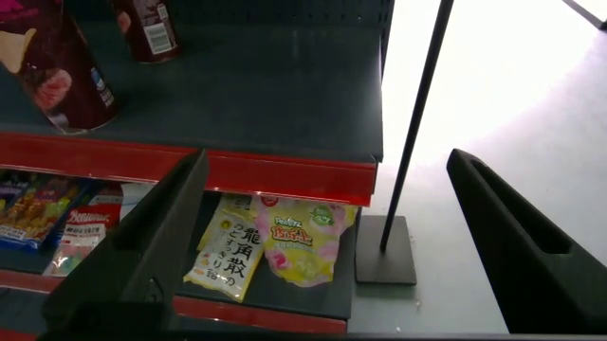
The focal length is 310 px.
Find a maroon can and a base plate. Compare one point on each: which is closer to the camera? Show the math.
Maroon can: at (142, 14), depth ~ 36.8 cm
Base plate: at (386, 268), depth ~ 115.2 cm
Compare the depths: 36.8 < 115.2
Answer: maroon can
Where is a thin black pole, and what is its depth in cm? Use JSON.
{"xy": [434, 42], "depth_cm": 64.3}
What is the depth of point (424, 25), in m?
2.35
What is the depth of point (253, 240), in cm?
66.5
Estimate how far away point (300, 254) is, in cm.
56.1
